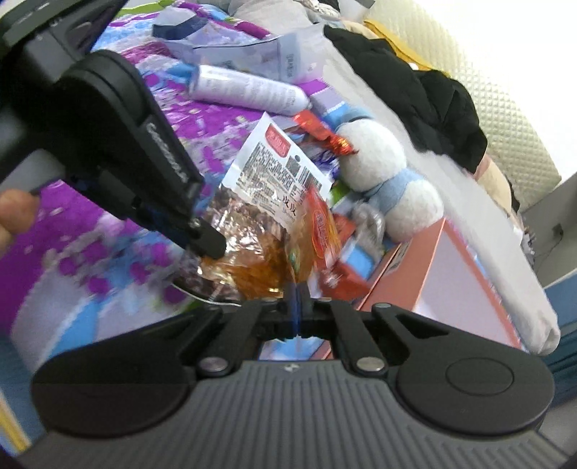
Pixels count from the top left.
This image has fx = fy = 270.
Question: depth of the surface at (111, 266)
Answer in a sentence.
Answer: The depth is 0.190 m.

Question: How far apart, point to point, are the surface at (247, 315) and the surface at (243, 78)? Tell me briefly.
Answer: About 0.392 m apart.

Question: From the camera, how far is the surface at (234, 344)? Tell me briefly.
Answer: Approximately 0.066 m.

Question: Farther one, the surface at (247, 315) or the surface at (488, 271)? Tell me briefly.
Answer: The surface at (488, 271).

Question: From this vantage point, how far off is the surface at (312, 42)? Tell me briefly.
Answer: About 0.389 m from the camera.

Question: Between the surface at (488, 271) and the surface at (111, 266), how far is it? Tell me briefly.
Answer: Approximately 0.736 m.

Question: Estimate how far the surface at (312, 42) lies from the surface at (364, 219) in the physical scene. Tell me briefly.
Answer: Estimated: 0.315 m.

